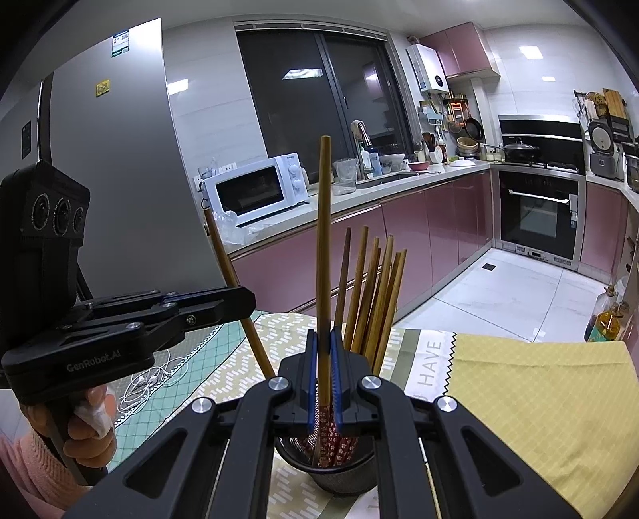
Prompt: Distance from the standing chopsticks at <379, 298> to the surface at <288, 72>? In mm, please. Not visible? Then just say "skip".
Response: 1795 mm.

